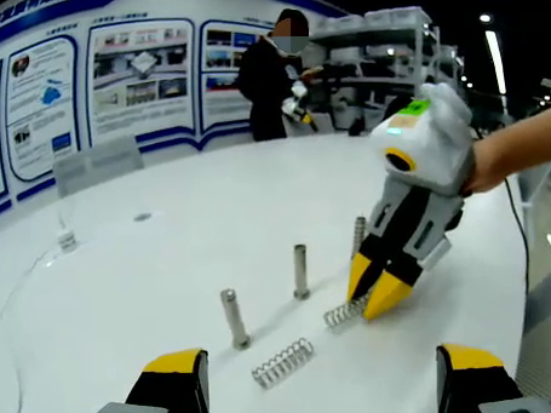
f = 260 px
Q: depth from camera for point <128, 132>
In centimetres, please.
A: approx. 180.4 cm
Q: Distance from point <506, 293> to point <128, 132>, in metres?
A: approx. 2.302 m
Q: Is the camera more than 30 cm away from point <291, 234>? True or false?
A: true
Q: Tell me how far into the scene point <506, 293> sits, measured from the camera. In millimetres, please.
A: approx. 196 mm
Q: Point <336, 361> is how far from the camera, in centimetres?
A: approx. 17.2 cm
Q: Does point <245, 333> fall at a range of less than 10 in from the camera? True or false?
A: true
